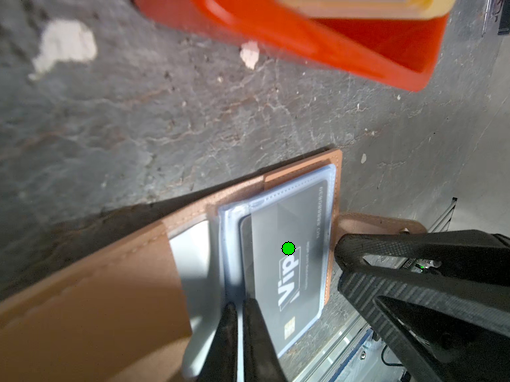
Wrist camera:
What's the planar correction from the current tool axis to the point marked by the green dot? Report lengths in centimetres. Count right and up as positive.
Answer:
[2.4, 1.7]
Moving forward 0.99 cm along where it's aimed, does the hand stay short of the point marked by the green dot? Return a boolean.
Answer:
true
